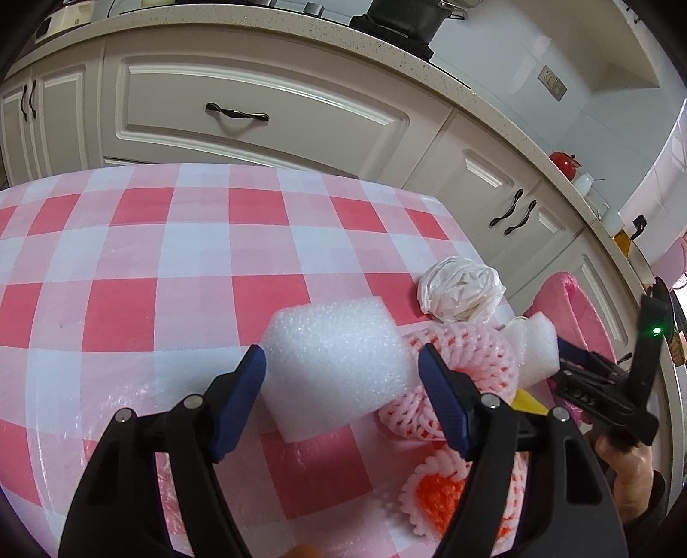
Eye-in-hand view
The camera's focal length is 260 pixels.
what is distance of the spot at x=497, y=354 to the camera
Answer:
12.6 centimetres.
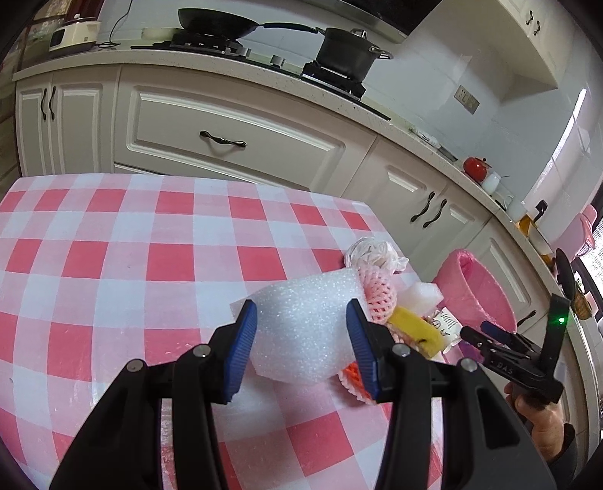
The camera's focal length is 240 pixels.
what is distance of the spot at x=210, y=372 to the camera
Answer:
7.0 centimetres.
